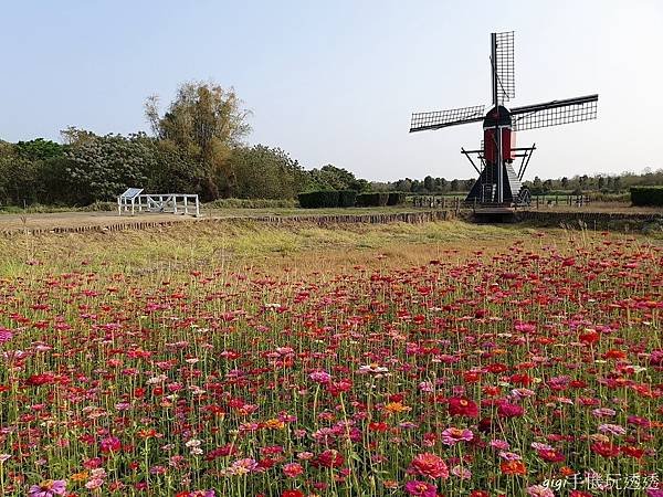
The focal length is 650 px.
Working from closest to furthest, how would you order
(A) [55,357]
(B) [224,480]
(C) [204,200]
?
(B) [224,480] < (A) [55,357] < (C) [204,200]

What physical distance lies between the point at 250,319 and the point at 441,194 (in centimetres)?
3604

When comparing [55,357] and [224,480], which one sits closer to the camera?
[224,480]

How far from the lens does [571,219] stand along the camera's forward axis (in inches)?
835

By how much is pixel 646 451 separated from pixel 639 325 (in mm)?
2082

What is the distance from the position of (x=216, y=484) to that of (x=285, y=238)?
1317 centimetres

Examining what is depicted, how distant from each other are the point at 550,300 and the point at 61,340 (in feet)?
10.6

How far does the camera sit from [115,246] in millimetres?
12492

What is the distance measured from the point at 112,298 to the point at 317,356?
10.7 feet

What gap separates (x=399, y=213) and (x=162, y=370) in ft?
57.9

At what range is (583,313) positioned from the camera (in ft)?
13.2

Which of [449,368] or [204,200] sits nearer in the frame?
[449,368]

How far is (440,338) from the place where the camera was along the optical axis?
3945 millimetres

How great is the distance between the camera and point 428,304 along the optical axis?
5.05 metres

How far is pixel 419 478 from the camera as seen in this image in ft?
7.77

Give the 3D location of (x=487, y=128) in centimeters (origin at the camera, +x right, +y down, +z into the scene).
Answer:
(642, -492, 2652)

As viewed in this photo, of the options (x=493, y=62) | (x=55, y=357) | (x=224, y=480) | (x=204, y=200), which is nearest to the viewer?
(x=224, y=480)

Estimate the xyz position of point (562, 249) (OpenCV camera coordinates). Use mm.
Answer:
(4007, 10, 11172)

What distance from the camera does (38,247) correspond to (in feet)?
36.9

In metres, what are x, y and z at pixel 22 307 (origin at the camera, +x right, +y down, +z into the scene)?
(-2.55, 0.49, 5.33)

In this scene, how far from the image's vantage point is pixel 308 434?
283cm

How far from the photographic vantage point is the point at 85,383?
3.50m

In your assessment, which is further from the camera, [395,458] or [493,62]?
[493,62]
